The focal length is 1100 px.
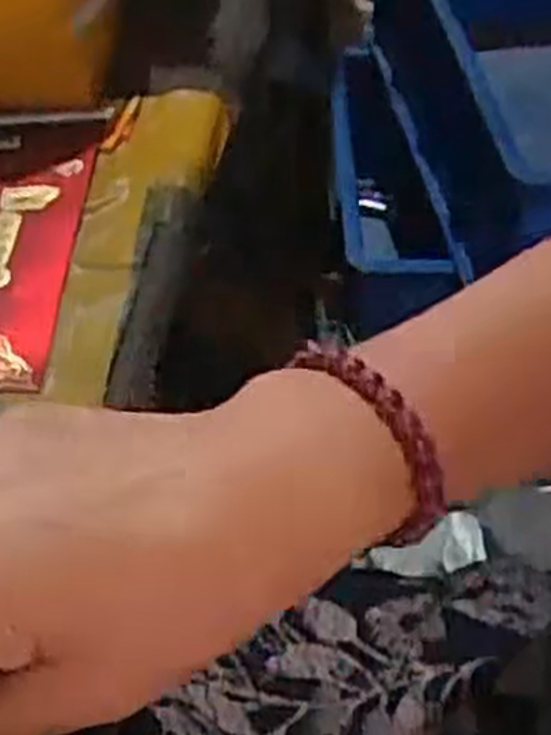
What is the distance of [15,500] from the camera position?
10.77 inches

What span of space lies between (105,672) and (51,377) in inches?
6.44

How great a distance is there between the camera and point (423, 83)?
1.320 metres

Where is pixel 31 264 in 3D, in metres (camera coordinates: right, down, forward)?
(-0.104, -0.044, 0.461)

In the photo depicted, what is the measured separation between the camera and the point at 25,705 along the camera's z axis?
288mm

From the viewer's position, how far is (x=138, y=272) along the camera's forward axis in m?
0.453

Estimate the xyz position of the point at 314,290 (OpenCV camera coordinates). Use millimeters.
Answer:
(29, -59, 834)

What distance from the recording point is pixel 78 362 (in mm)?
423

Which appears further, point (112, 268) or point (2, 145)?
point (2, 145)

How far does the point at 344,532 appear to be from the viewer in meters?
0.294

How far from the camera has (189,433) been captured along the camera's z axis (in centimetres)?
30.7

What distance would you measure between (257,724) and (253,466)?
17.7cm

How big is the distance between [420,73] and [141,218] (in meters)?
0.913

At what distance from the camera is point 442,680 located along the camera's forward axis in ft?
1.460

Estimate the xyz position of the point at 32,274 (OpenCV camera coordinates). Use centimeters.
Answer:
(-10.2, -3.9, 45.6)

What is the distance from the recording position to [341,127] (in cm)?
108.8

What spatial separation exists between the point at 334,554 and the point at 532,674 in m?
0.192

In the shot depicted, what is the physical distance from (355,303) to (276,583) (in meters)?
0.566

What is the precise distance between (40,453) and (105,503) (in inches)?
0.95
